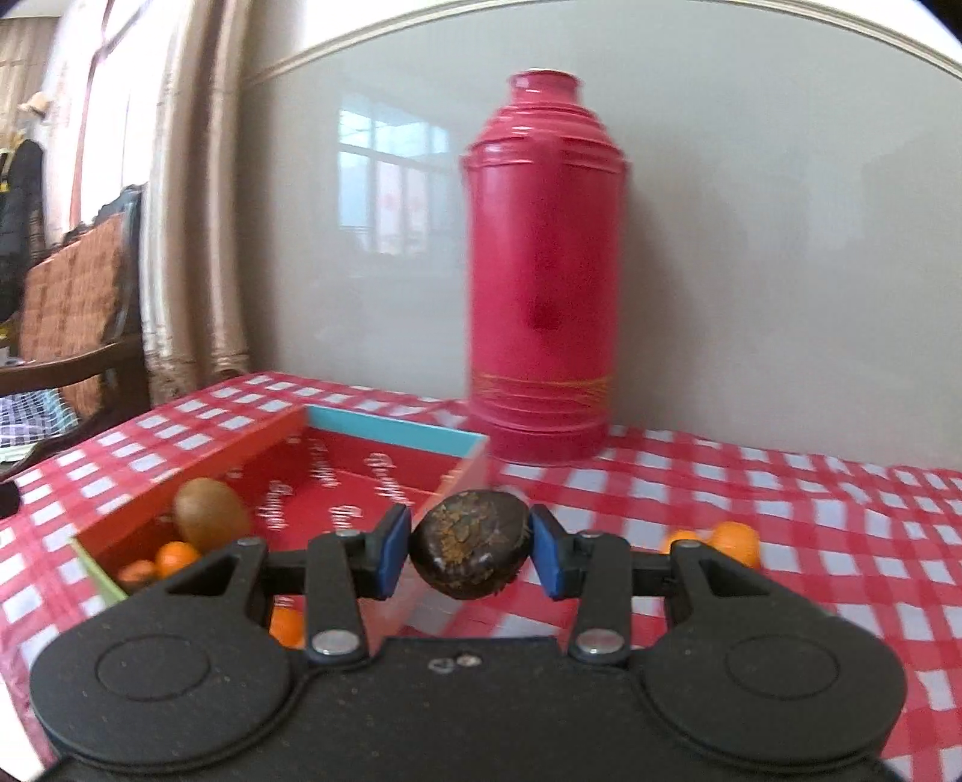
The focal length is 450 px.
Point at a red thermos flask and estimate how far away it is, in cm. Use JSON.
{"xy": [542, 169], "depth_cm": 28.7}
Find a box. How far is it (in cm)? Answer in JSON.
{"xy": [312, 471], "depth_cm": 37.5}
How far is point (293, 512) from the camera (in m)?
0.32
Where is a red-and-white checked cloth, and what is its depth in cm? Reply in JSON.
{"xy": [810, 506], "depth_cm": 29.1}
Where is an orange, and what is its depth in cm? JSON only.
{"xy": [733, 539], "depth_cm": 23.8}
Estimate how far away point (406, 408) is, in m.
0.53
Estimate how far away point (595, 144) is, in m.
0.31
